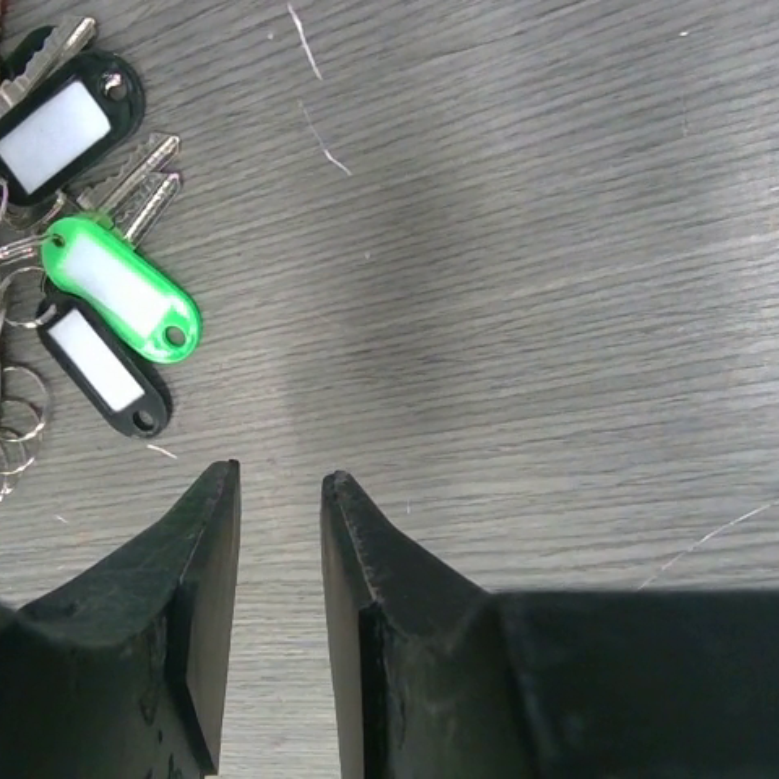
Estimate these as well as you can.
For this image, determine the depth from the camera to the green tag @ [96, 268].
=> about 0.183 metres
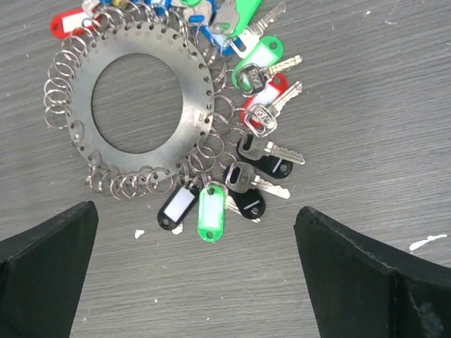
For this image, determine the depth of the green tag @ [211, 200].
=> about 0.285 metres
